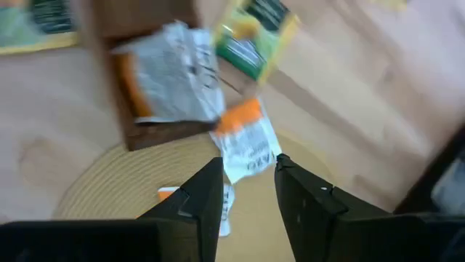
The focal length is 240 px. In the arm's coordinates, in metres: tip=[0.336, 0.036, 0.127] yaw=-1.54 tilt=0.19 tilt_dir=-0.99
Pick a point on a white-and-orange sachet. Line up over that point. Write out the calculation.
White-and-orange sachet: pixel (168, 72)
Where the gripper would land: (220, 114)
Offset right in the picture: about -0.043 m
Offset up in the picture: about 0.041 m
Picture right, in the arm's axes = (cos(yaw), sin(yaw)) = (cos(-1.54), sin(-1.54)) = (0.031, -1.000)
Picture up, in the arm's axes = (-sin(yaw), cos(yaw)) = (1.000, 0.031)
Move = offset right * picture right + offset up * picture up = -0.043 * (0.031, -1.000) + 0.041 * (1.000, 0.031) = (0.040, 0.044) m
Goal = tip + move = (0.336, 0.036) + (0.040, 0.044) = (0.376, 0.080) m
Length of the move = sqrt(0.040^2 + 0.044^2) = 0.059 m
Lined up before moving (within 0.02 m)? 0.059 >= 0.02, so no
